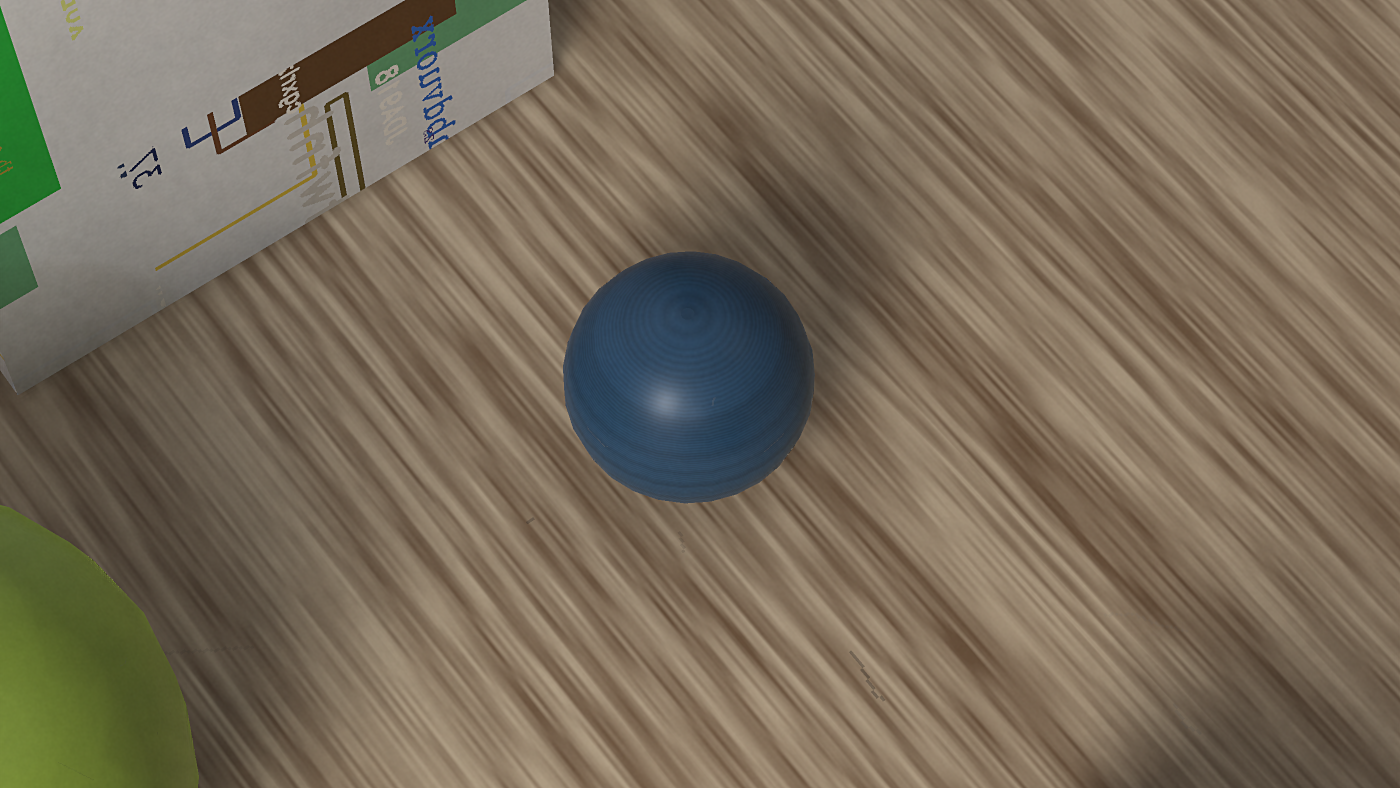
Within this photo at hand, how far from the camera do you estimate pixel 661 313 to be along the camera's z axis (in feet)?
1.365

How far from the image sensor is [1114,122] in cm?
47.0

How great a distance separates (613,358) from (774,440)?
0.078ft

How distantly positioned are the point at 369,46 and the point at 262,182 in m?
0.025

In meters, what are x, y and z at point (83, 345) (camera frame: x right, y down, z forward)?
(-0.086, -0.007, 0.449)

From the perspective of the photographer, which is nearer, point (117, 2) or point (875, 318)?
point (117, 2)

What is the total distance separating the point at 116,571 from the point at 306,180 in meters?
0.061

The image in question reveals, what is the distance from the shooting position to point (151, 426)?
1.465ft

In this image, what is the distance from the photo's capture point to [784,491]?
44.1 centimetres

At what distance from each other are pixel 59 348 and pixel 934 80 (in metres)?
0.132

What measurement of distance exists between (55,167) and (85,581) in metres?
0.063

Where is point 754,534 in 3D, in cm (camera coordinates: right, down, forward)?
(0.7, 1.9, 43.8)

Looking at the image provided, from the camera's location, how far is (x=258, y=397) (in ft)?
1.472

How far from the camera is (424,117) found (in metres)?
0.460

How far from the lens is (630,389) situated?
415mm

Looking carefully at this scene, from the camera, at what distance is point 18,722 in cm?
35.8

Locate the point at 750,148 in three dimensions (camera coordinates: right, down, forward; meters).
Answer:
(0.007, -0.036, 0.468)

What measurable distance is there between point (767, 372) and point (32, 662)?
0.345 ft

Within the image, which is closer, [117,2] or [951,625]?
[117,2]

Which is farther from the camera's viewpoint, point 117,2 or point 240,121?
point 240,121

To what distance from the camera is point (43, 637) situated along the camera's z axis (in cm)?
36.5
